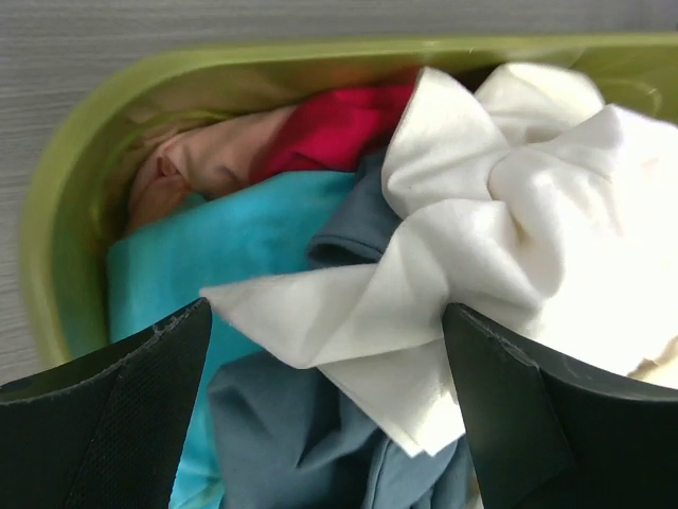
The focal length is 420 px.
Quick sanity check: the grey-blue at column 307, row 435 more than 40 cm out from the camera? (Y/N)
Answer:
N.
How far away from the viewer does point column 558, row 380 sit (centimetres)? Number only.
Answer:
7.6
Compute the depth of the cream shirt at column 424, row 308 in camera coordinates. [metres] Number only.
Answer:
0.139
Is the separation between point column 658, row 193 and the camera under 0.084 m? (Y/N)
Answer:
N.
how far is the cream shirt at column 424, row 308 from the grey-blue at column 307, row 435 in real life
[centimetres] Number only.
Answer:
6.6
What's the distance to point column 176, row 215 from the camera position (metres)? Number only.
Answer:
0.178
